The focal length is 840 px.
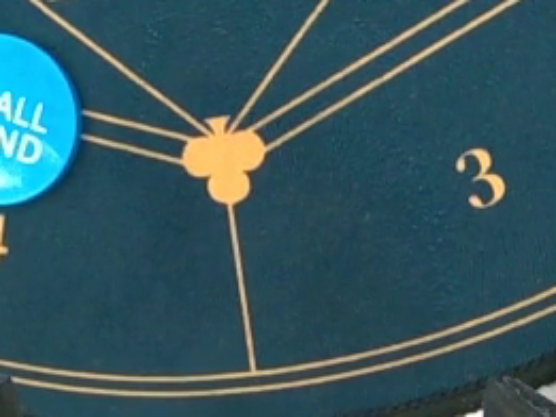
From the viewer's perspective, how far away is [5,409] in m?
0.142

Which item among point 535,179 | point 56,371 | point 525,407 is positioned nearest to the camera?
point 525,407

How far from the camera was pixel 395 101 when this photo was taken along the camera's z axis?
9.46 inches

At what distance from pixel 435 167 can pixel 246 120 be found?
2.21 inches

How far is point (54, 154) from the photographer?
24.9cm

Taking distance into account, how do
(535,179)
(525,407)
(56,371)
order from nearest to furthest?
(525,407), (535,179), (56,371)

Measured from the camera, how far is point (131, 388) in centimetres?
25.4

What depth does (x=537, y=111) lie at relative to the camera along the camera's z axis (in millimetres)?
235

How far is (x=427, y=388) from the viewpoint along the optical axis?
0.242 metres

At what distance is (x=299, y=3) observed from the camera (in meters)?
0.243

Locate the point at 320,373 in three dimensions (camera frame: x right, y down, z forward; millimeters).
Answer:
(13, 49, 246)

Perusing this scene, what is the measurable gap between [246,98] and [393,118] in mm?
43

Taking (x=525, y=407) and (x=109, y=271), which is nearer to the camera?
(x=525, y=407)

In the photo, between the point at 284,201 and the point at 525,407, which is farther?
the point at 284,201

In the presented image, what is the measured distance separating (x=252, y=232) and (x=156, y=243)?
0.096ft

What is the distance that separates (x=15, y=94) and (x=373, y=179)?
0.354 feet

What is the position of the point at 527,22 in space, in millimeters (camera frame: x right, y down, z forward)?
(69, -51, 235)

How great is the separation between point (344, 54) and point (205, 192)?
0.184 ft

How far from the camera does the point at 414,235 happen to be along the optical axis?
0.241 metres

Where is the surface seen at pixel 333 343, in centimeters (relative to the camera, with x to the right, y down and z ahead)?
(1.6, 4.0, 24.5)

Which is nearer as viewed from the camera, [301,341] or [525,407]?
[525,407]

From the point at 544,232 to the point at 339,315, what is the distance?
6.3 cm

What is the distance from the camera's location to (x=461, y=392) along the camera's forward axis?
0.241 m
